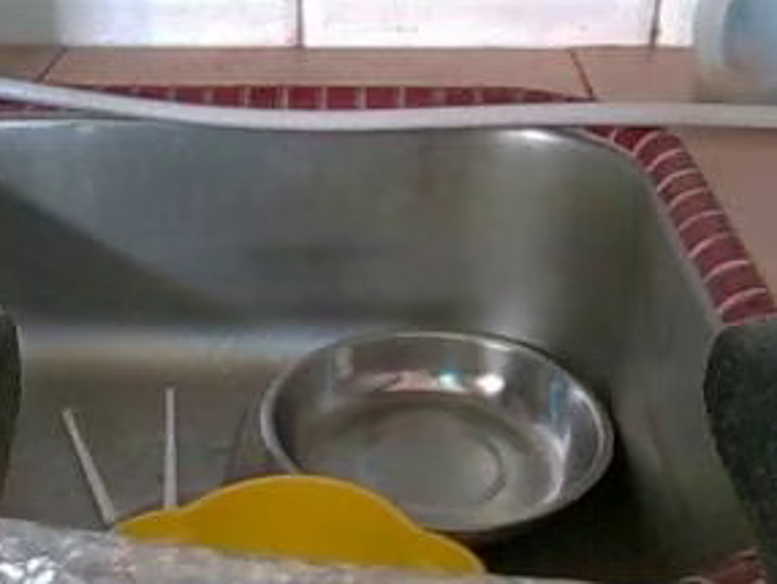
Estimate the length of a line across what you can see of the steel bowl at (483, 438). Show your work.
Physical size ~ 16.7 cm
Opposite edges: (290, 368), (596, 479)
Size in pixels = sqrt((596 - 290)**2 + (479 - 368)**2) = 326 px
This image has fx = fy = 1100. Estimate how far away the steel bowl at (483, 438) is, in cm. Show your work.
Distance = focal length * physical size / size in pixels = 1100 * 16.7 / 326 = 56.3 cm
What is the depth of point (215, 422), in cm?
57.4
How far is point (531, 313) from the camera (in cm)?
55.8
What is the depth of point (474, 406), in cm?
56.6
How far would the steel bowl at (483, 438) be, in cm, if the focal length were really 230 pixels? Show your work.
Distance = focal length * physical size / size in pixels = 230 * 16.7 / 326 = 11.8 cm
